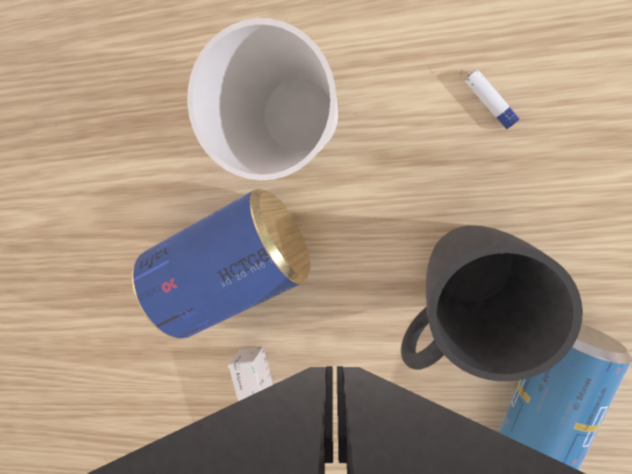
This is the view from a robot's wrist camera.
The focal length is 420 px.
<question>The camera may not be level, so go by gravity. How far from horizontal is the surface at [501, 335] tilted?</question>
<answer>Approximately 87 degrees</answer>
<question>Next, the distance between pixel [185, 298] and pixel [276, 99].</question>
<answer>Approximately 15.7cm</answer>
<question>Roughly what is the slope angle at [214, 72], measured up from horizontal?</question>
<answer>Approximately 82 degrees</answer>
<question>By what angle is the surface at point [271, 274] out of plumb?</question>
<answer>Approximately 61 degrees</answer>
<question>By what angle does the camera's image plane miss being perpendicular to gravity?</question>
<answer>Approximately 16 degrees</answer>
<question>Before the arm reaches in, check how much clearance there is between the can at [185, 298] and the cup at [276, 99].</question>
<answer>Approximately 2.2cm</answer>
